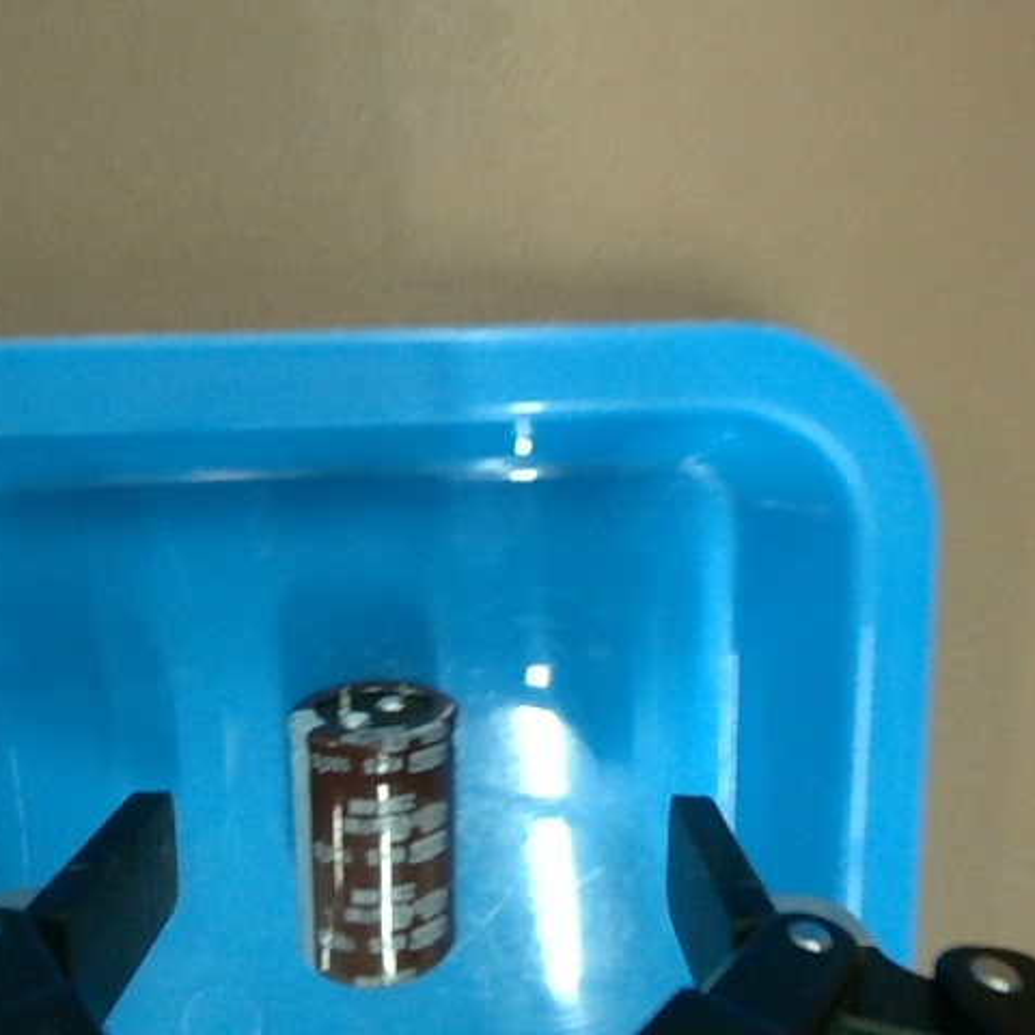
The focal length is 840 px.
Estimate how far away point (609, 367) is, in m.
0.13
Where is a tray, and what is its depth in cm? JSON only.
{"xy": [647, 540], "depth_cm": 16.6}
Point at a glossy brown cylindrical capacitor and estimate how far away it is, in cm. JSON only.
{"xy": [369, 742], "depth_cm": 13.8}
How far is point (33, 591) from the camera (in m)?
0.16
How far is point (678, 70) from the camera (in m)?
0.16
